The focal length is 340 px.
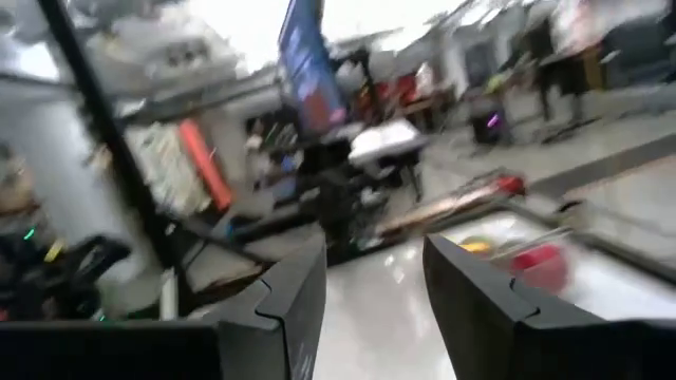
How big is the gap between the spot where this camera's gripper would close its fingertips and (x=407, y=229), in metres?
0.697

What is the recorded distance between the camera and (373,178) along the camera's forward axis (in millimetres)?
566

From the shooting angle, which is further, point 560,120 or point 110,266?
point 560,120

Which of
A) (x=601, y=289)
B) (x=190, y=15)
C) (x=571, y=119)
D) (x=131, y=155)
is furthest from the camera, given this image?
(x=571, y=119)

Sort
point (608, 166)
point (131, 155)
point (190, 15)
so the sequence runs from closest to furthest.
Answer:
point (131, 155) < point (608, 166) < point (190, 15)

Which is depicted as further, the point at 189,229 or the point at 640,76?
the point at 640,76

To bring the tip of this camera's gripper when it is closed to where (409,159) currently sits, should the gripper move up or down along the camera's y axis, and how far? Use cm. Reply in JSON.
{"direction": "up", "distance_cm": 13.1}

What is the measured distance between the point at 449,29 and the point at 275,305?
17.028 feet

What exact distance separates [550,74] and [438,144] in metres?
1.650

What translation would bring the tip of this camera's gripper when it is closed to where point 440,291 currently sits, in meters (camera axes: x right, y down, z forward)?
(0.017, 0.009, -0.014)

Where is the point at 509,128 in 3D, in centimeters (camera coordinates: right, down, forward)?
(231.2, -88.5, 467.1)

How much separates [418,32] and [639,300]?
4.790 meters

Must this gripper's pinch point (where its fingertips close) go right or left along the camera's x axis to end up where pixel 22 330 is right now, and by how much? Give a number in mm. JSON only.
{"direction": "left", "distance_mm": 45}

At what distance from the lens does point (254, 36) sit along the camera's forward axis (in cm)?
396.7

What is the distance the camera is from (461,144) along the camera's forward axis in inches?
192.86

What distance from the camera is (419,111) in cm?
486.2

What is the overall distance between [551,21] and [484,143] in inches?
66.07

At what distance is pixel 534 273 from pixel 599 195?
2908mm

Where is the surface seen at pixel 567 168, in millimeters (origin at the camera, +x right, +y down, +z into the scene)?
(2214, -241, 3319)

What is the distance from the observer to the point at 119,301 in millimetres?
804

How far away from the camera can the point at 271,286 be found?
7.2cm

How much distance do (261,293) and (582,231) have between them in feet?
1.569

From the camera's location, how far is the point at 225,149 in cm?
416.6

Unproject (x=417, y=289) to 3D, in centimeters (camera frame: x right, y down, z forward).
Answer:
(12.6, 15.7, 55.7)

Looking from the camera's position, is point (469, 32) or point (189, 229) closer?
point (189, 229)

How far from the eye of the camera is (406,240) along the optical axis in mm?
758

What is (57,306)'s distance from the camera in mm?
700
